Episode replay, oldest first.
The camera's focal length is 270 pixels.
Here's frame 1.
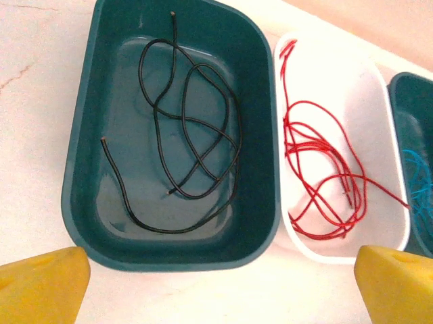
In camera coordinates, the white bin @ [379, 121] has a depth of 32.1 cm.
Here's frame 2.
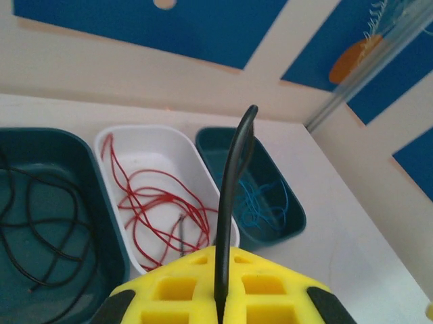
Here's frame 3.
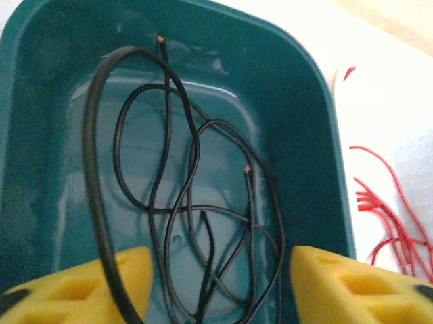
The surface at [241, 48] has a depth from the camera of 15.7 cm.
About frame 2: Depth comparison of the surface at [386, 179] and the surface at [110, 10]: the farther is the surface at [386, 179].
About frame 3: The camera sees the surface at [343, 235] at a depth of 14.7 cm.
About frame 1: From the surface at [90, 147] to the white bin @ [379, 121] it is 32.2 cm.
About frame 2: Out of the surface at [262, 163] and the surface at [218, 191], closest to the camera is the surface at [218, 191].
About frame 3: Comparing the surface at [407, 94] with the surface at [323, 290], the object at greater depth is the surface at [407, 94].
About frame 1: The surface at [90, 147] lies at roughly 22.6 cm from the camera.
